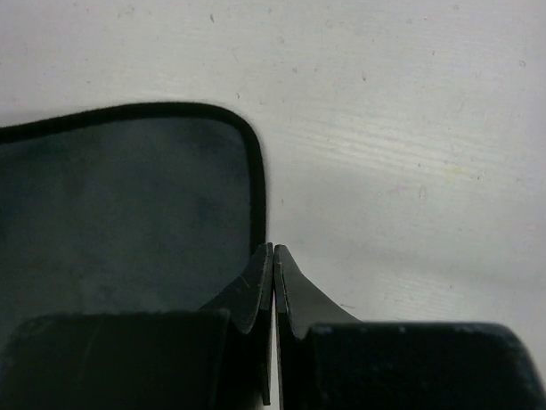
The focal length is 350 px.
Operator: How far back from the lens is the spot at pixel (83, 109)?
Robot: Roughly 0.255 metres
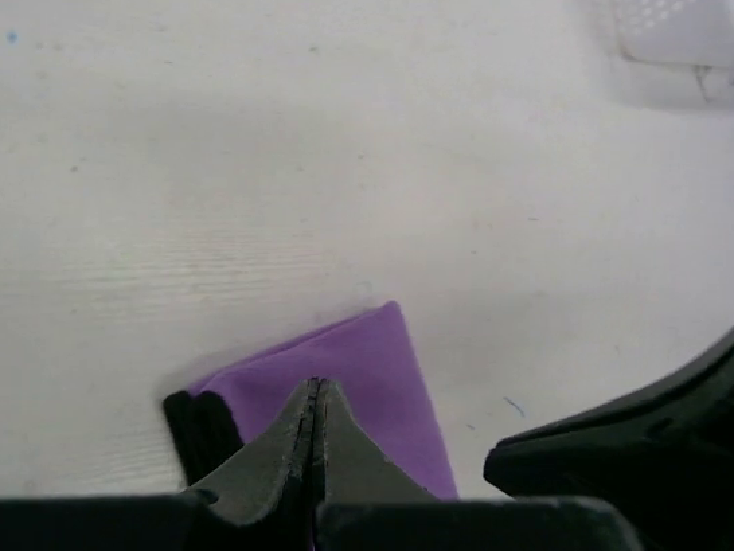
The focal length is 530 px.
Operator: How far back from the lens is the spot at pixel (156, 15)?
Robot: Roughly 0.271 metres
